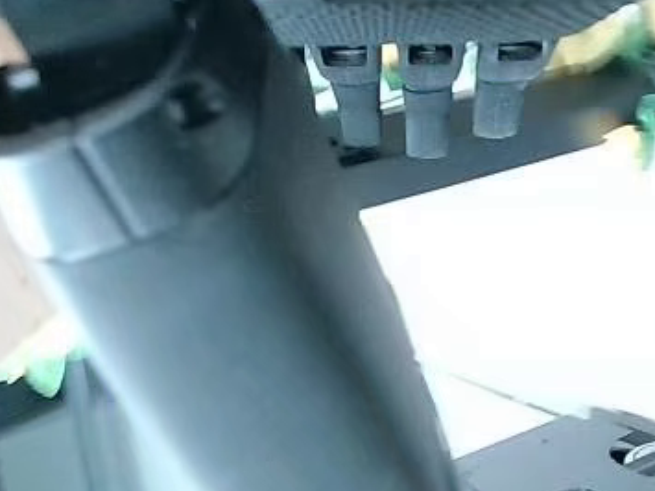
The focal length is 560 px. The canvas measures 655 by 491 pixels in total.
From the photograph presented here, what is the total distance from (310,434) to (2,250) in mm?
136

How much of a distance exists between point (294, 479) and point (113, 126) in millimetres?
50

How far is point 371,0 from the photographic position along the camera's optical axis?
65mm

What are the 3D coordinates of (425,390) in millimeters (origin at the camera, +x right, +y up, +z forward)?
(17, -25, 96)

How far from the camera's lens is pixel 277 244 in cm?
6.1

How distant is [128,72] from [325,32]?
1.94 inches

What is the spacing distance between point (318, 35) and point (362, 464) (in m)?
0.07

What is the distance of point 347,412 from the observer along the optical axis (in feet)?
0.24

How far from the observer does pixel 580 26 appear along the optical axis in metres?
0.08

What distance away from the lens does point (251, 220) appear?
58 millimetres

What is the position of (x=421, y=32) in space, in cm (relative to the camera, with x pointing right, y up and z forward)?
(1.6, 3.6, 9.1)

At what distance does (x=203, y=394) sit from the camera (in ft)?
0.21

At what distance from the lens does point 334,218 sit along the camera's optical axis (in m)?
0.07

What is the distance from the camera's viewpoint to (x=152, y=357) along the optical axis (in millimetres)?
62

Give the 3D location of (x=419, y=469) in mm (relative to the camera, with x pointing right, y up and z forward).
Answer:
(15, -36, 90)

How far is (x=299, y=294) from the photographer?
0.07m
